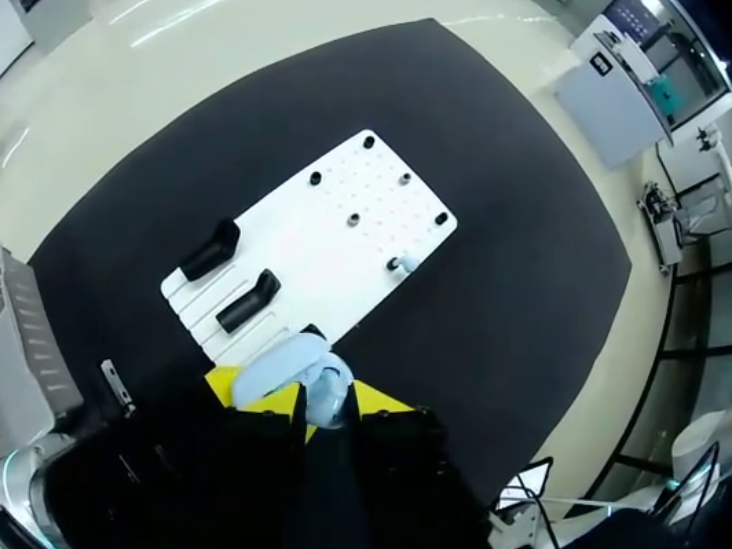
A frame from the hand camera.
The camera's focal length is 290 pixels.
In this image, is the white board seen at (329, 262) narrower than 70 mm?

no

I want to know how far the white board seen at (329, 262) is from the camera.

287 mm

